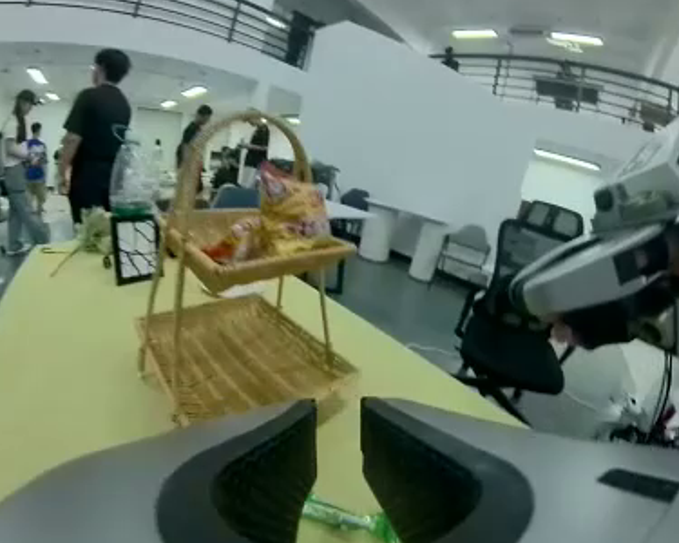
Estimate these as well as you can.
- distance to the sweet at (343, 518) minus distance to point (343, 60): -3.51 m
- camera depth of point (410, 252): 3.57 m
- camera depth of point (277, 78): 4.02 m
